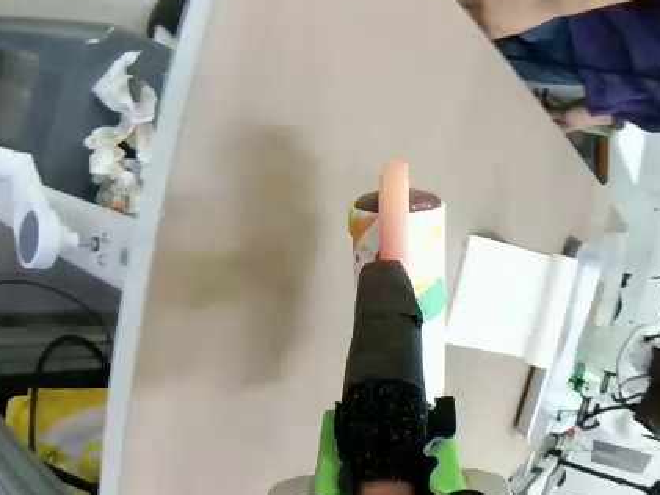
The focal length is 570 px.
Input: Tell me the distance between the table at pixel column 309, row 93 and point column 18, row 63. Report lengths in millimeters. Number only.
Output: 761
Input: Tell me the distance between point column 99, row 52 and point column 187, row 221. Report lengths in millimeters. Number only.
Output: 619
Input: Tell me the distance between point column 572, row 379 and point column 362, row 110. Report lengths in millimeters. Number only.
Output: 2526
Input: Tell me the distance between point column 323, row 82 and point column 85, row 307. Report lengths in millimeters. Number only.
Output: 984
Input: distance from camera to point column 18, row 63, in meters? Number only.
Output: 0.807
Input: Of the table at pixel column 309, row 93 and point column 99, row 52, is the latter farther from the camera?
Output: yes
